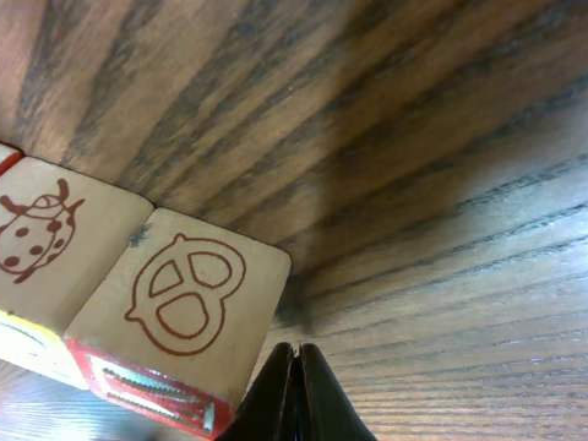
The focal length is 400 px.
**Looking at this photo, what's the depth of the spot at pixel (66, 219)?
[A] 3.8cm [B] 1.9cm [C] 7.6cm [D] 1.0cm**
C

**how far the spot at pixel (66, 219) from the spot at pixel (543, 279)
[A] 5.6cm [B] 3.7cm [C] 8.6cm**
C

**How far does the spot at pixel (297, 126) lie from the point of view of this shot?
[A] 5.8cm [B] 11.8cm [C] 1.4cm [D] 2.9cm**
A

**Quick check: how far is the spot at pixel (297, 126) from the spot at pixel (221, 126)?**
1.3cm.

**distance from camera to the spot at pixel (543, 279)?
[A] 4.6cm [B] 6.6cm**
B

**How far off is the spot at pixel (221, 126) from whoever took this picture?
[A] 28.6cm [B] 6.2cm [C] 61.3cm [D] 13.3cm**
B

